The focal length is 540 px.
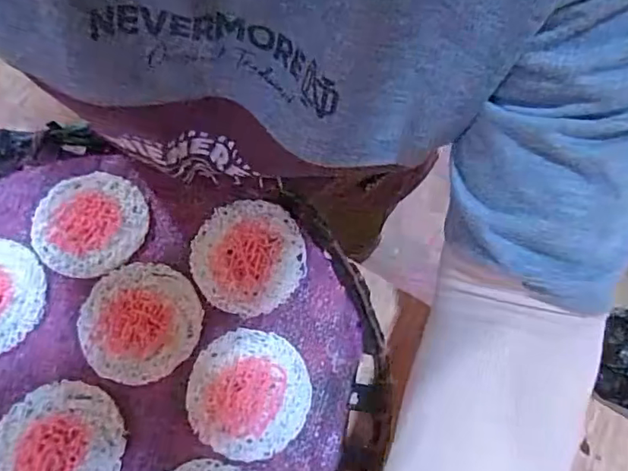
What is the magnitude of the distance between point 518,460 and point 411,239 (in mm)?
567

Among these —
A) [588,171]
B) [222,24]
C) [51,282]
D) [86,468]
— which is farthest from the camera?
[51,282]

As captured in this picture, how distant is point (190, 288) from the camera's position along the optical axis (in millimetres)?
385

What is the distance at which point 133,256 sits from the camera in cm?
39.7

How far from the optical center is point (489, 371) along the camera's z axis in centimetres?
25.0

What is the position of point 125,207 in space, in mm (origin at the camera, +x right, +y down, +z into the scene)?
(-138, -21, 405)

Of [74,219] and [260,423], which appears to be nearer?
[260,423]

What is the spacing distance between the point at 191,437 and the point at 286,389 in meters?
0.069

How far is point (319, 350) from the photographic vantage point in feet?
1.231

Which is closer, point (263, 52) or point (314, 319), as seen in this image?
point (263, 52)

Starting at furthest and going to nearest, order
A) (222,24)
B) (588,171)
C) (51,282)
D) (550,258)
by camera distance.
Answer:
(51,282), (222,24), (550,258), (588,171)

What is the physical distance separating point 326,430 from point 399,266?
1.472 feet

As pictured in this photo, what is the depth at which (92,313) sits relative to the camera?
38.1cm

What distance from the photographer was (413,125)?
0.276 meters

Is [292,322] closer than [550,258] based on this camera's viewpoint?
No

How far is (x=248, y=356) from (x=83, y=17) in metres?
0.227

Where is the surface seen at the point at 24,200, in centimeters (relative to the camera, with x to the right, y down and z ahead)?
(-21.2, -2.6, 40.6)

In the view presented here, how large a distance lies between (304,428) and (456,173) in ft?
0.645

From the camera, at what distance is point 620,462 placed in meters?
0.349

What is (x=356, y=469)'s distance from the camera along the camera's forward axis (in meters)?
0.350

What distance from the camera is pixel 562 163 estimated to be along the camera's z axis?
8.85 inches

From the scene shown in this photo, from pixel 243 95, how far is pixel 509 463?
237 millimetres

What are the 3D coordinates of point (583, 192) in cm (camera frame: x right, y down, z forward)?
(11.5, -1.8, 22.6)
